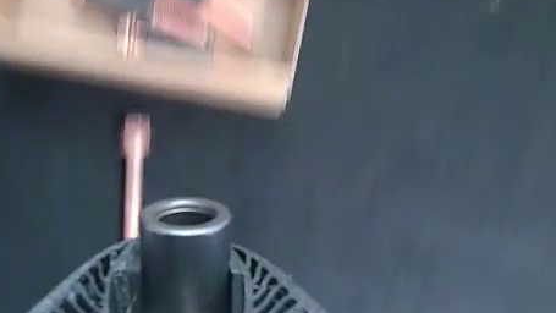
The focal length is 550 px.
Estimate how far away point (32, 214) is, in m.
0.312
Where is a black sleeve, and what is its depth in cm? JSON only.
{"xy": [183, 307], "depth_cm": 11.9}
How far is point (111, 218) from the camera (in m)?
0.312
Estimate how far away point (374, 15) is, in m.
0.315
